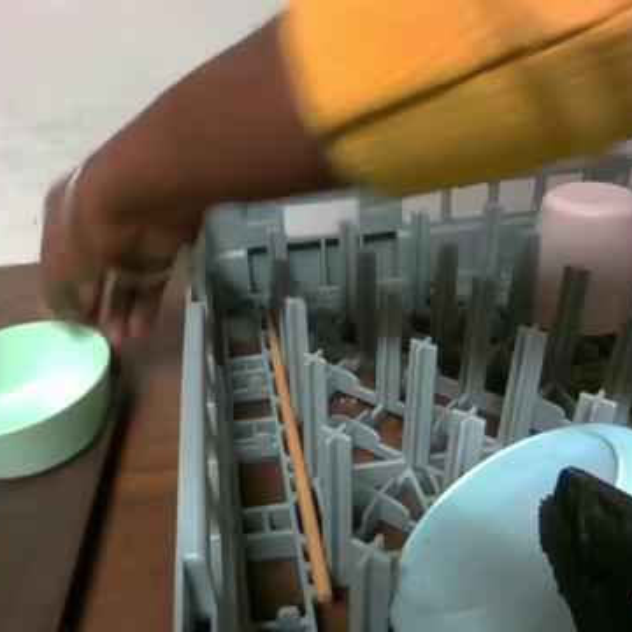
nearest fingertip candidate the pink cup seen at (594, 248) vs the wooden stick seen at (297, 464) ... wooden stick
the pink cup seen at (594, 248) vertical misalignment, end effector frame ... down: 36 mm
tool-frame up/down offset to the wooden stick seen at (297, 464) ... down: 133 mm
